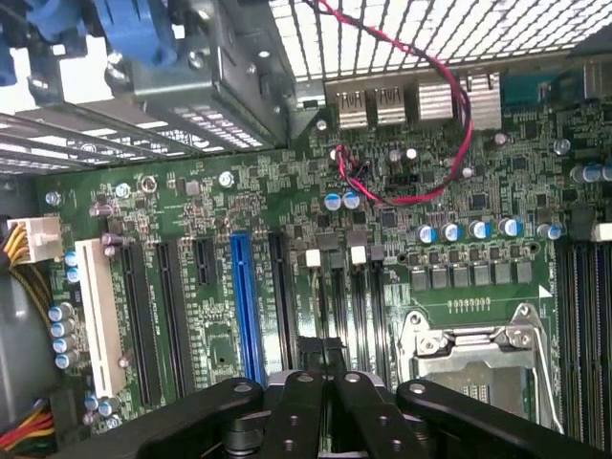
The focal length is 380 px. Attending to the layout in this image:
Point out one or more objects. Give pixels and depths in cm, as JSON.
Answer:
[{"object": "empty processor socket", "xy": [472, 349], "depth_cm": 19.0}]

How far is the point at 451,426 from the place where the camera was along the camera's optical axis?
0.292 feet

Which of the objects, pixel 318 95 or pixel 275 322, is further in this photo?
pixel 275 322

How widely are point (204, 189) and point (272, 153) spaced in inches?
1.64

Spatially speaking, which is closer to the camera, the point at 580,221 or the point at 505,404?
the point at 580,221

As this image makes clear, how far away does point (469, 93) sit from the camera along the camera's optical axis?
0.16 meters

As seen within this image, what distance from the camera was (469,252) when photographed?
19.3 centimetres

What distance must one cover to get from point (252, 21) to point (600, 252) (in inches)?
7.62

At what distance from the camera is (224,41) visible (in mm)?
92

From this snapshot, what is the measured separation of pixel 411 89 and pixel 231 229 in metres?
0.11

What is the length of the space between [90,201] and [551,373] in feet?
0.87

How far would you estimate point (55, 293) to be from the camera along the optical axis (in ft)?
0.70

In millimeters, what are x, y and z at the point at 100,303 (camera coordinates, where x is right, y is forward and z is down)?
(-110, 201, 37)

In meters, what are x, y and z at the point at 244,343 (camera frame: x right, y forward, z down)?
(-0.033, 0.202, 0.059)

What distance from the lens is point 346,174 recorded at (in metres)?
0.19

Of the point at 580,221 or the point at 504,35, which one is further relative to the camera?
the point at 580,221

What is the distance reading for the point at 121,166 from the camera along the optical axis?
20.6cm

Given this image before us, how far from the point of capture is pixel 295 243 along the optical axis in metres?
0.20
